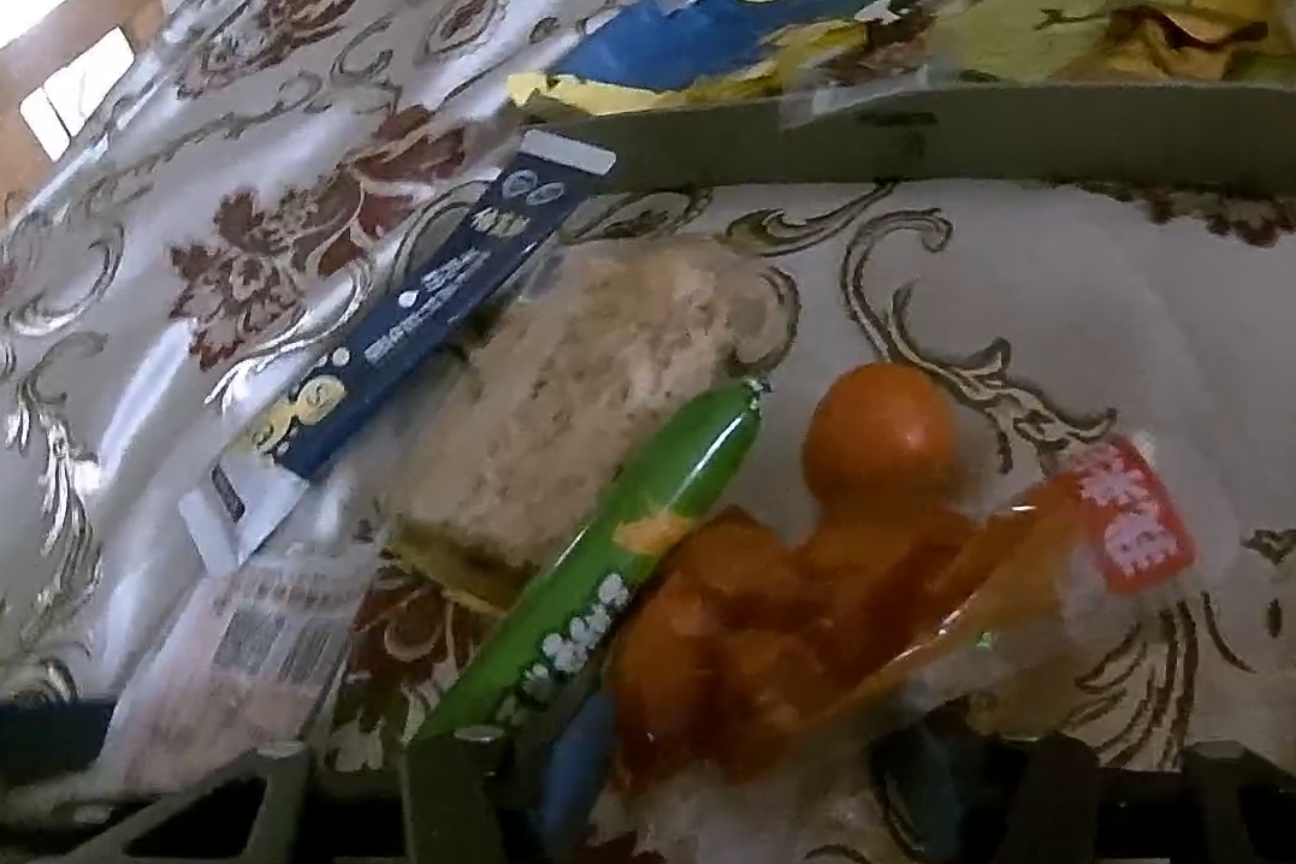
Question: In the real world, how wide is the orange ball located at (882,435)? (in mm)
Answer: Roughly 31 mm.

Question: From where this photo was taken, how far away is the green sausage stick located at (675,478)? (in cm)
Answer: That's 18.2 cm.

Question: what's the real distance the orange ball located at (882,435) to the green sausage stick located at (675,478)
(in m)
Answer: Looks like 0.043 m.

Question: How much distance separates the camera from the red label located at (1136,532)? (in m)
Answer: About 0.120 m from the camera.

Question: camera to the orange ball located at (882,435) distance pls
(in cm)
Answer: It's about 18.0 cm away.

